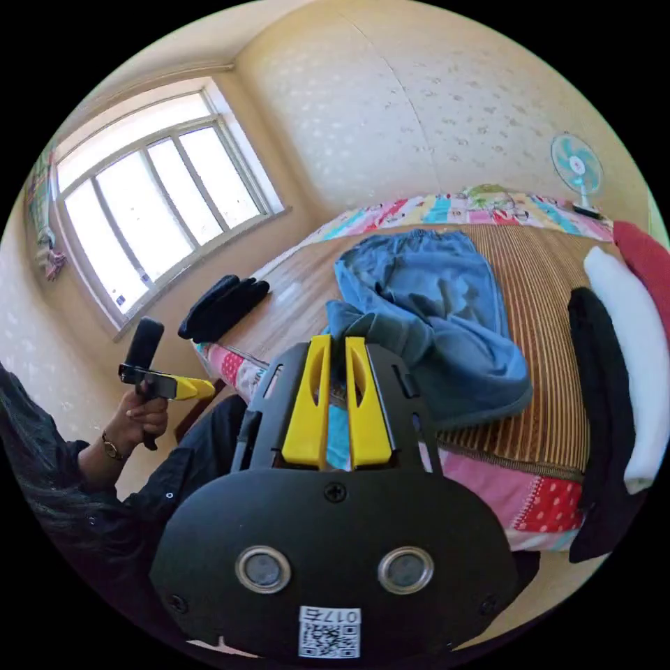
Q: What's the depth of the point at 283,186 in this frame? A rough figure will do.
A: 148 cm
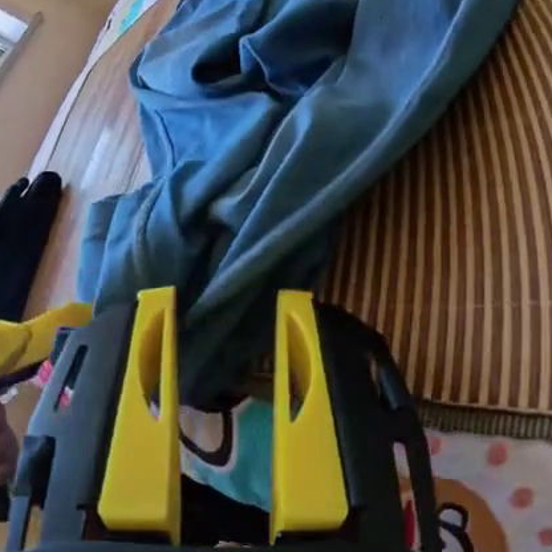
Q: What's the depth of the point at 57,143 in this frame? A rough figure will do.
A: 82 cm
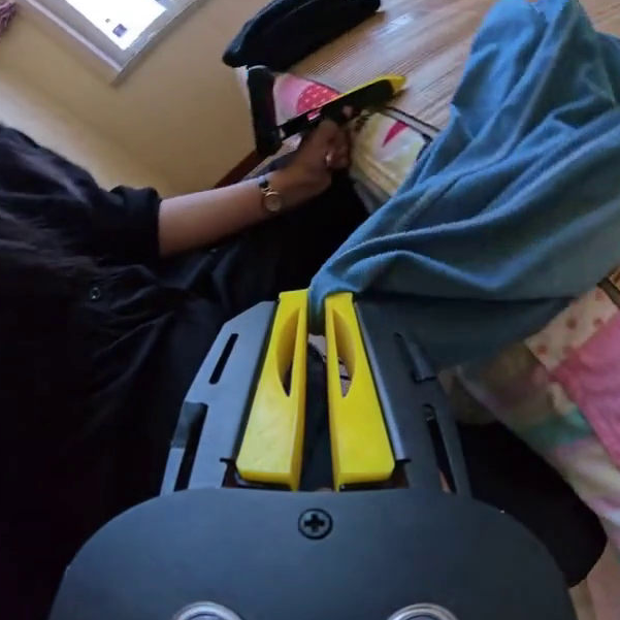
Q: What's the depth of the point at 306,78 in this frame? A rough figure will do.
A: 44 cm
